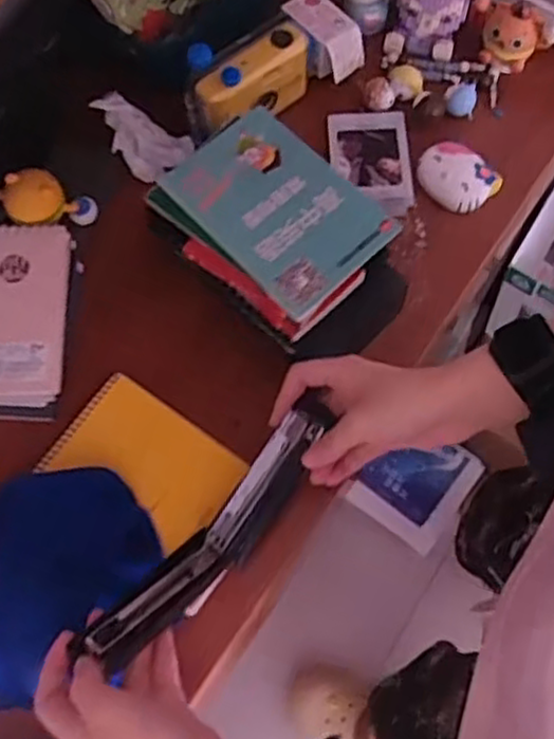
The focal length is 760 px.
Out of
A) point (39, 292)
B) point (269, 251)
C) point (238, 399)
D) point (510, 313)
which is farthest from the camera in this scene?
point (510, 313)

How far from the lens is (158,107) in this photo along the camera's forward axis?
2.132 feet

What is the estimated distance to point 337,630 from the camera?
1.452m

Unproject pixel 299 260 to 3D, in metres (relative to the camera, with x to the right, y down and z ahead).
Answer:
(0.015, -0.072, 0.502)

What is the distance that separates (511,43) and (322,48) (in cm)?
15.9

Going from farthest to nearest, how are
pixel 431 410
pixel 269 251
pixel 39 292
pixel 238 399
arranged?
pixel 238 399, pixel 39 292, pixel 269 251, pixel 431 410

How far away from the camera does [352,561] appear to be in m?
1.437

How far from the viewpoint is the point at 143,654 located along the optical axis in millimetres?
470

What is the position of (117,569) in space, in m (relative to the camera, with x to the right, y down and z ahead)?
(-0.105, 0.132, 0.517)

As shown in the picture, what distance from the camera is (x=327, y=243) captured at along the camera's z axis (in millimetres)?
506

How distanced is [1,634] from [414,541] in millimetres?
901

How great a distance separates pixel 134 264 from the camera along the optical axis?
0.640 m

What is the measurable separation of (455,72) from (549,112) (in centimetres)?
8.9

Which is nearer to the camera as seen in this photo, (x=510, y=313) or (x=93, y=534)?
(x=93, y=534)

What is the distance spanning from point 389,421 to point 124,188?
12.64 inches

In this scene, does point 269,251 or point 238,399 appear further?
point 238,399

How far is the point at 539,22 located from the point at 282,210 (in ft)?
0.936

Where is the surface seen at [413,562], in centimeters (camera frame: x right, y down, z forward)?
(25.5, 35.9, 143.3)

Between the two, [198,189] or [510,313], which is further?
[510,313]

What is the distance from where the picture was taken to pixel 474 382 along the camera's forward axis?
442mm

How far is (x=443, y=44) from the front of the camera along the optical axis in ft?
2.159

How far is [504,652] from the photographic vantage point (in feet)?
1.508

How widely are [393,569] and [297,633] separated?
0.215 meters
